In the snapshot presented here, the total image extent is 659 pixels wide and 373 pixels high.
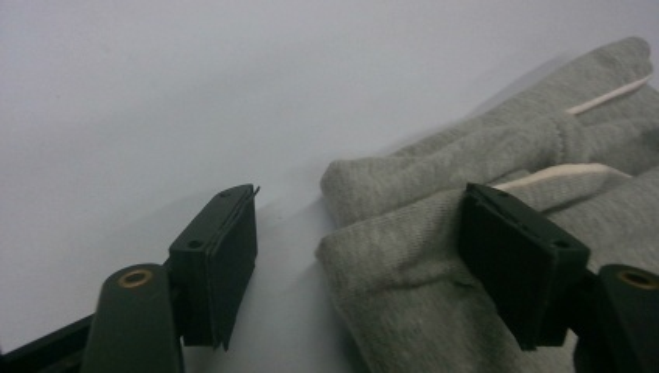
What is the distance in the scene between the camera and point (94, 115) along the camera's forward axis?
0.398 feet

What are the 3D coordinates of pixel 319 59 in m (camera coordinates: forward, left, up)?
(0.155, 0.005, 0.058)

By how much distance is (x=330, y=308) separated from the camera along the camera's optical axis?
0.091 meters

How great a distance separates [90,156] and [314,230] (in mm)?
80

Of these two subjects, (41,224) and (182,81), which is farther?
(182,81)

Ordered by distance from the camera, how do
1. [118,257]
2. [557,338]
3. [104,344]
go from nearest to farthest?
[104,344] → [557,338] → [118,257]

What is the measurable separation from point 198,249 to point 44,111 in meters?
0.103

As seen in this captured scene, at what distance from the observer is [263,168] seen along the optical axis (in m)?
0.123

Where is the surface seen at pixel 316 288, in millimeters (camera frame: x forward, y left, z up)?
(95, 4, -29)

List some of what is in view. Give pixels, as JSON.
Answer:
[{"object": "cloth", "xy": [404, 272]}]

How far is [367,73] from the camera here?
15.6 cm

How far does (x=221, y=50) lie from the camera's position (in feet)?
0.484

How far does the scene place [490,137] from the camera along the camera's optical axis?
0.118 m

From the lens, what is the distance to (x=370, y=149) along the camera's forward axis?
0.135m

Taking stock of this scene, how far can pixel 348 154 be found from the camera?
0.132 meters

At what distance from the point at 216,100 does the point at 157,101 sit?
0.072 ft
